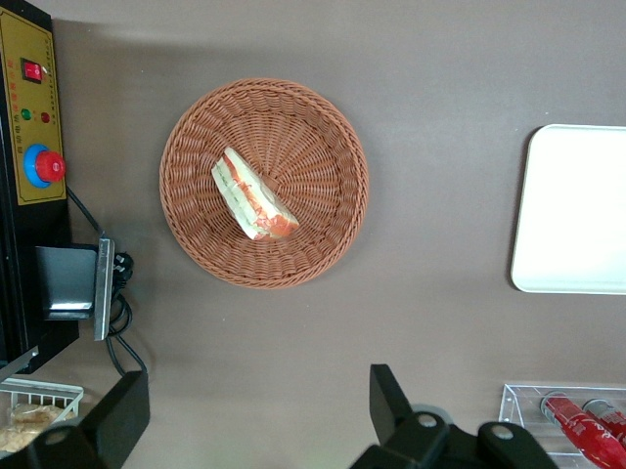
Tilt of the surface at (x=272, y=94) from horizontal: 60 deg
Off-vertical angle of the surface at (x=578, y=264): 90 deg
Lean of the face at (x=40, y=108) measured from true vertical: 4 deg
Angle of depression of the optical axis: 79 deg
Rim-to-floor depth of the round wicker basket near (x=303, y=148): 4 cm
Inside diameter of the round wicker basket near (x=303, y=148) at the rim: 27 cm
